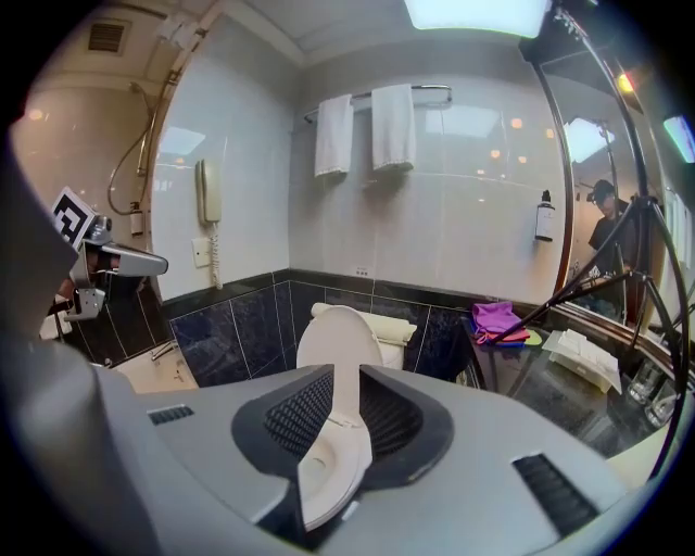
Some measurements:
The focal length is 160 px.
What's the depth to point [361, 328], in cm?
50.1cm
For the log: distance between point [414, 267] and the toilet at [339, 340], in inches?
14.6in
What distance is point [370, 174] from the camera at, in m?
0.547m
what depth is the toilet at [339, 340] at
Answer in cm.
53.8cm
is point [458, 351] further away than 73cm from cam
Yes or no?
no
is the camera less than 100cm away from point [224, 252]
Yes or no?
yes
